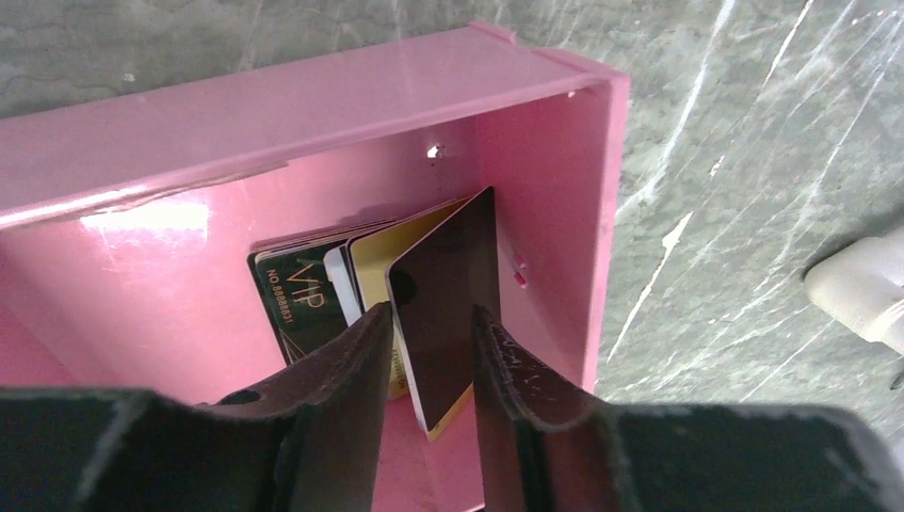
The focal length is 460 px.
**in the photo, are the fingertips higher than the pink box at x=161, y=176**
No.

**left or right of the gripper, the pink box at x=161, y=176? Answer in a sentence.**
Compared with the jaws, the pink box is off to the left.

